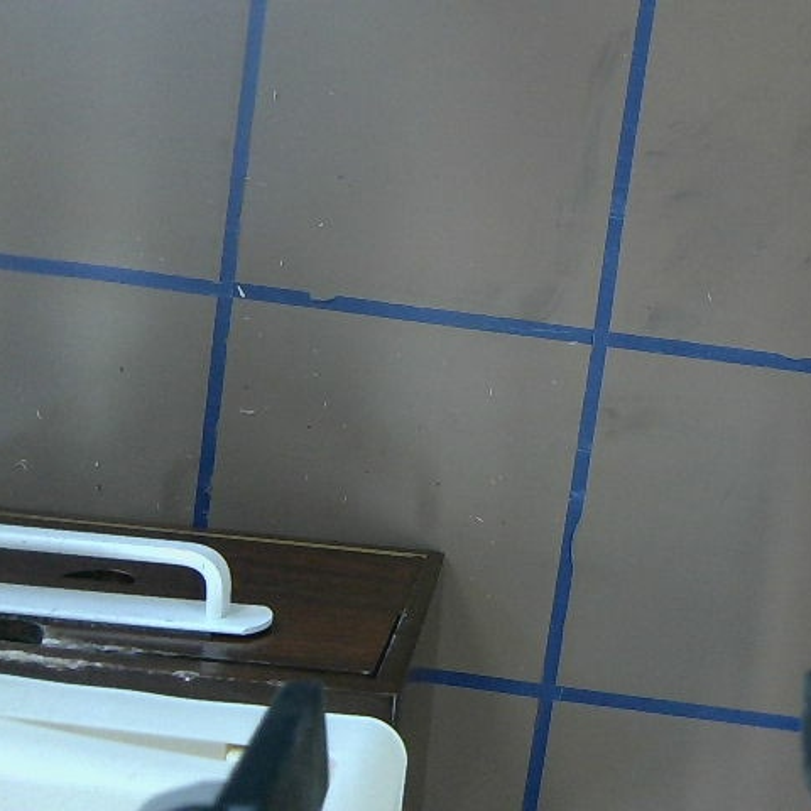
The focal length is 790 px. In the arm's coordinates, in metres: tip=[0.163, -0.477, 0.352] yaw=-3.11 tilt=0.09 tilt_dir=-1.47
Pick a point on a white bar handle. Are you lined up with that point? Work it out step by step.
White bar handle: pixel (210, 615)
Where the gripper would land: (527, 486)
Gap right in the image ~ -0.146 m
Gap up in the image ~ -0.035 m
Image right, in the arm's axes = (cos(yaw), sin(yaw)) = (cos(-3.11), sin(-3.11)) = (-1.000, -0.032)
Image up, in the arm's axes = (-sin(yaw), cos(yaw)) = (0.032, -1.000)
Move = gap right * image right + gap up * image up = -0.146 * (-1.000, -0.032) + (-0.035) * (0.032, -1.000) = (0.145, 0.040) m
New position = tip + move = (0.163, -0.477) + (0.145, 0.040) = (0.308, -0.437) m
Distance to move = sqrt(0.145**2 + 0.040**2) = 0.150 m
Lined up (within 0.02 m)? 0.150 >= 0.02, so no
